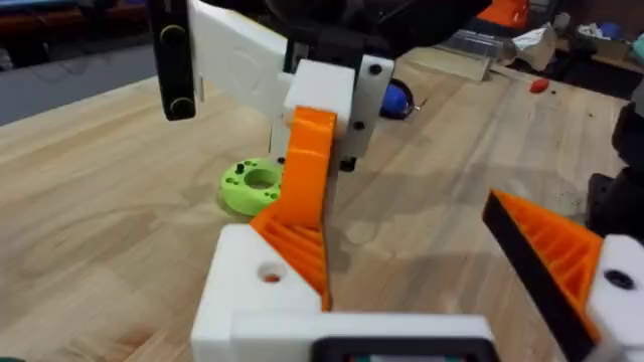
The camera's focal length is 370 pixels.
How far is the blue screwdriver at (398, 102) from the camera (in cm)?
62.0
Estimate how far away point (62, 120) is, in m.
0.522
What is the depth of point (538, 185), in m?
0.503
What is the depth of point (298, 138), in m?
0.162
